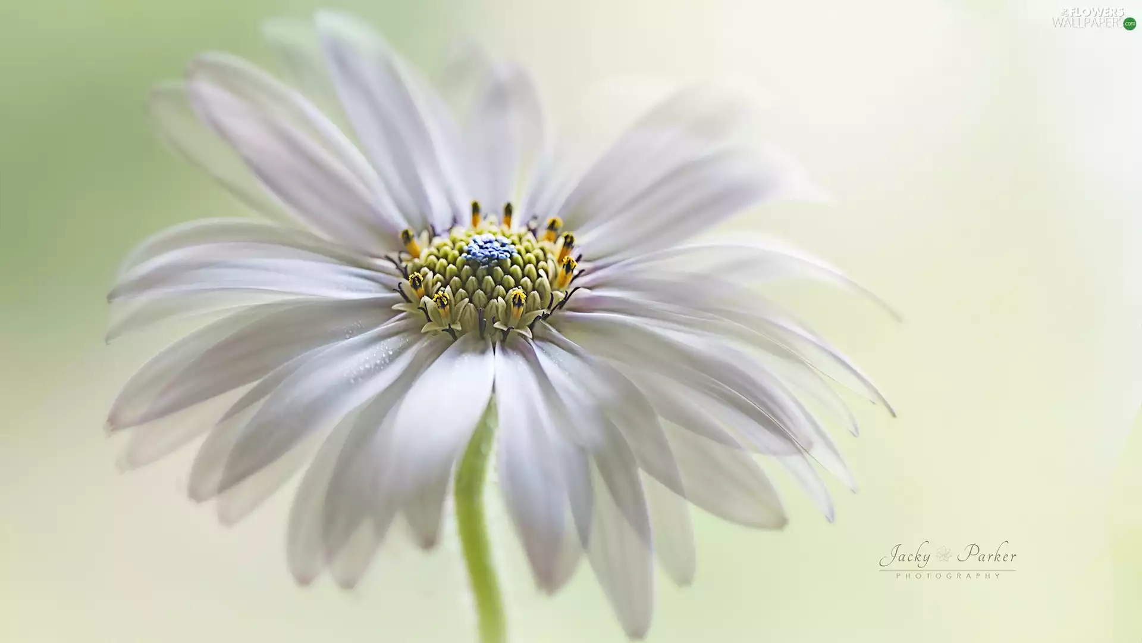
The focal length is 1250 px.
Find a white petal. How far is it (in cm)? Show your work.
Position in the image: (258, 279)
Opposite edges: (121, 279), (395, 279)
Apparent size = 395 - 121 = 274 px
True size: about 2.1 cm
Depth = focal length * true size / apparent size = 1250 * 2.1 / 274 = 9.6 cm
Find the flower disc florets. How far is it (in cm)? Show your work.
Position in the image: (485, 275)
Opposite edges: (401, 284), (577, 265)
Apparent size = sqrt((577 - 401)^2 + (284 - 265)^2) = 177 px
True size: about 1.4 cm
Depth = focal length * true size / apparent size = 1250 * 1.4 / 177 = 9.9 cm
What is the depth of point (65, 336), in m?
0.104
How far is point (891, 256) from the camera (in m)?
0.107
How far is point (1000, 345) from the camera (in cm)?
10.5
